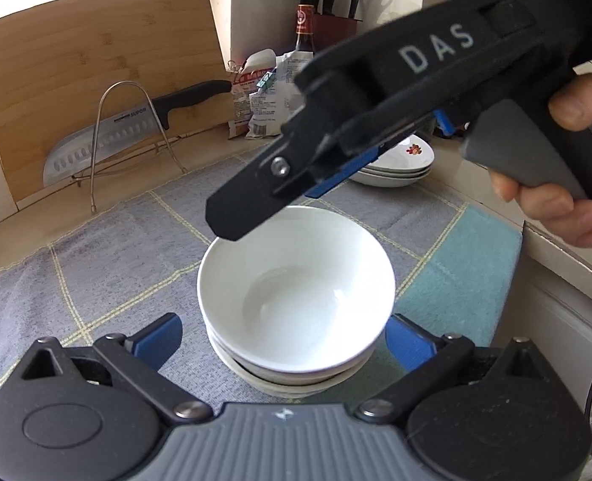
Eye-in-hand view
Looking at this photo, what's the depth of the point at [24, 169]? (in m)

Approximately 0.267m

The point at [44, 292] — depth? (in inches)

Approximately 9.5in

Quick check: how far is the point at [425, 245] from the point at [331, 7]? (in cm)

Approximately 55.8cm

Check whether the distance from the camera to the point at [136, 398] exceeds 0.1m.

No

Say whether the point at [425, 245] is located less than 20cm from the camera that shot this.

No

